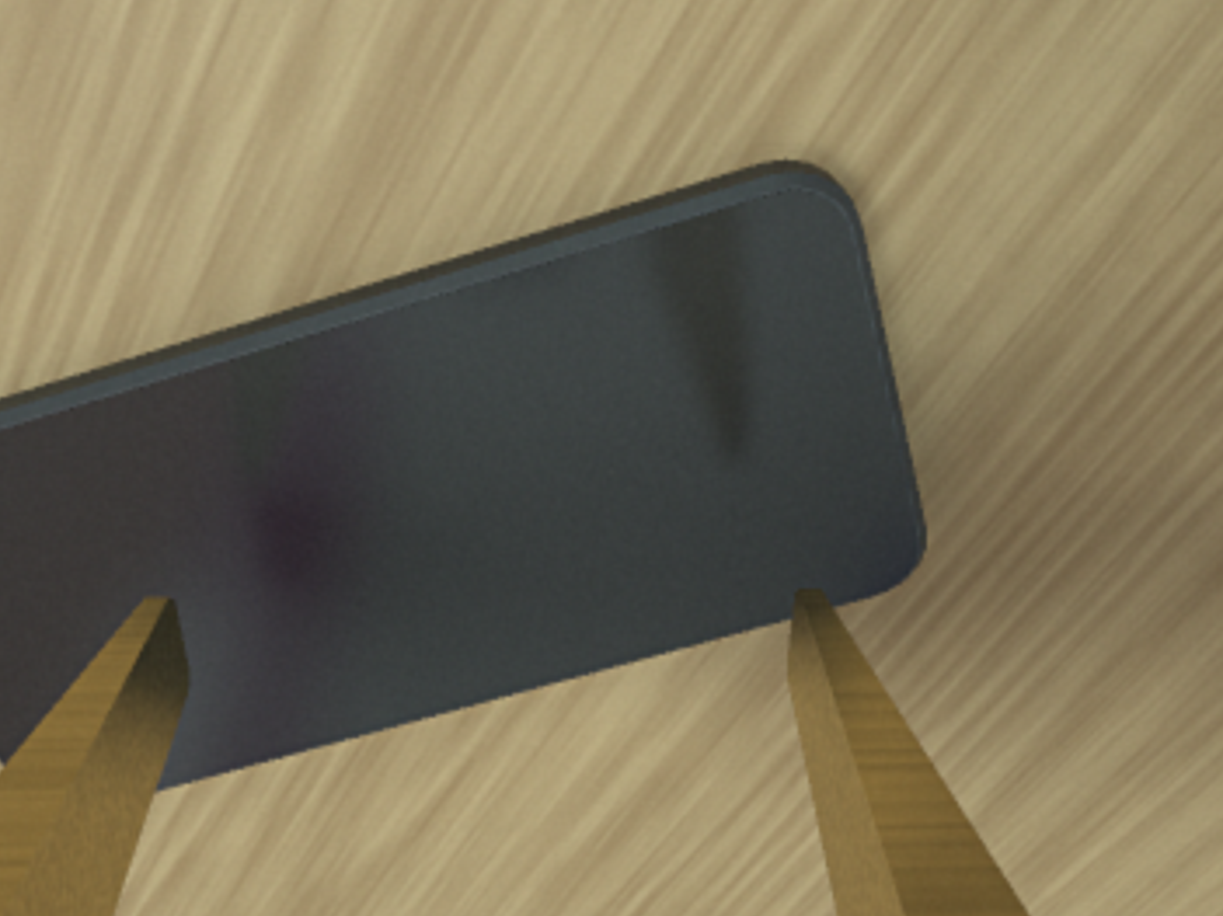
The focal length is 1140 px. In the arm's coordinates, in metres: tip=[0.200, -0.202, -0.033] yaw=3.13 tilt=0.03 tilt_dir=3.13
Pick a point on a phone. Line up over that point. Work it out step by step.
Phone: at (416, 482)
Spot straight below the gripper: (493, 524)
Gap right in the image ≈ -0.011 m
Gap up in the image ≈ 0.008 m
Image right, in the arm's axes = (cos(yaw), sin(yaw)) = (cos(3.13), sin(3.13)) = (-1.000, 0.012)
Image up, in the arm's axes = (-sin(yaw), cos(yaw)) = (-0.012, -1.000)
Move = gap right × image right + gap up × image up = -0.011 × (-1.000, 0.012) + 0.008 × (-0.012, -1.000) = (0.011, -0.008) m
Goal = tip + move = (0.200, -0.202) + (0.011, -0.008) = (0.211, -0.210) m
Distance to move = √(0.011² + (-0.008)²) = 0.014 m
Lined up already (within 0.02 m)? 0.014 < 0.02, so yes
